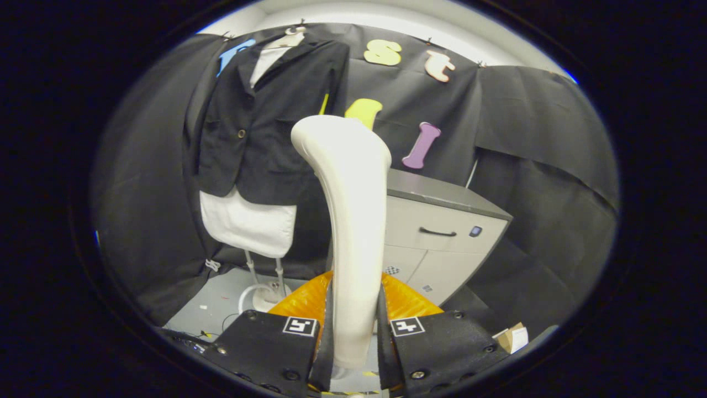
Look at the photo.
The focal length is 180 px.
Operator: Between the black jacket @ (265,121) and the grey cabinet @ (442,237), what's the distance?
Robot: 23.5 in.
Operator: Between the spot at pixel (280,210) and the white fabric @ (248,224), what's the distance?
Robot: 4.1 in.
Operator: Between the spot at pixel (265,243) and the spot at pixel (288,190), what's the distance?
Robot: 7.0 in.
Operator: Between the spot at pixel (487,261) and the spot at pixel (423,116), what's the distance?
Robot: 37.5 in.
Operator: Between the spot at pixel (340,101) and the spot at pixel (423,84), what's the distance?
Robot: 25.4 in.
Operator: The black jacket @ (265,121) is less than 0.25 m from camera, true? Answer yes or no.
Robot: No.
